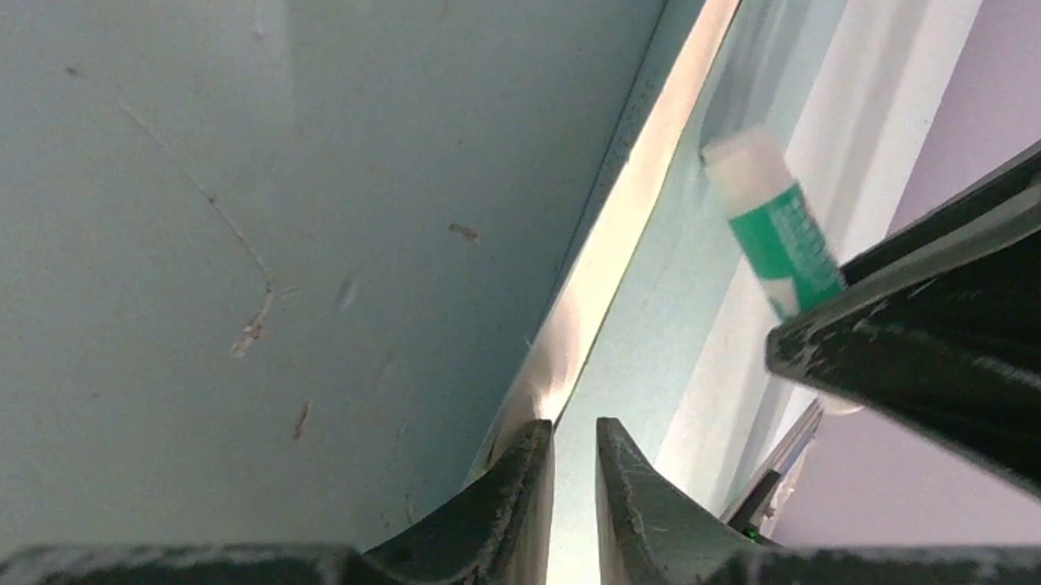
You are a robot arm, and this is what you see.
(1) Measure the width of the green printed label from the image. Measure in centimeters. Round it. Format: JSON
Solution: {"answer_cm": 2}
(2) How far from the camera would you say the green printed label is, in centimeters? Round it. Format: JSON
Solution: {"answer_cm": 16}
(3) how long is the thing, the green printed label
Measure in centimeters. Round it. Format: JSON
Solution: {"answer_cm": 3}
